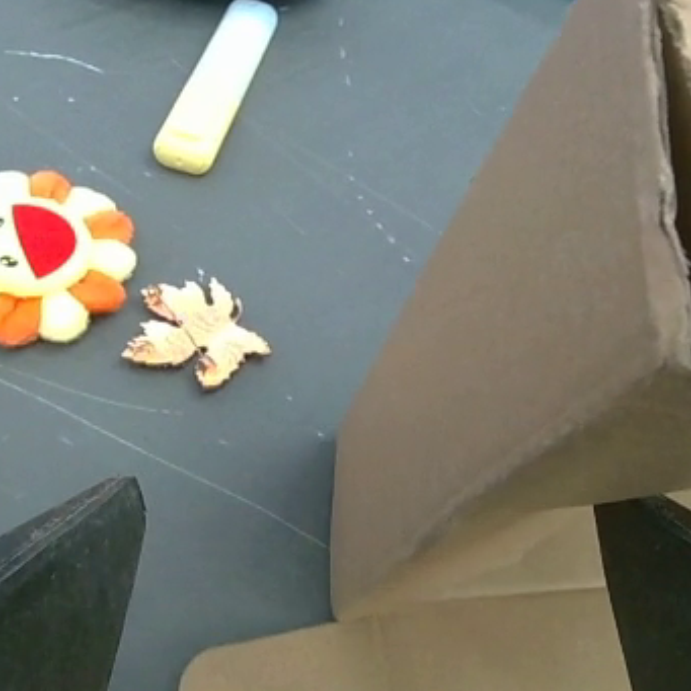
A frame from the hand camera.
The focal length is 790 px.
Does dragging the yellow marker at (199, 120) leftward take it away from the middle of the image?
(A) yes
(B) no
A
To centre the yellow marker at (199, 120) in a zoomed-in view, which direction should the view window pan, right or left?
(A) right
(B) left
B
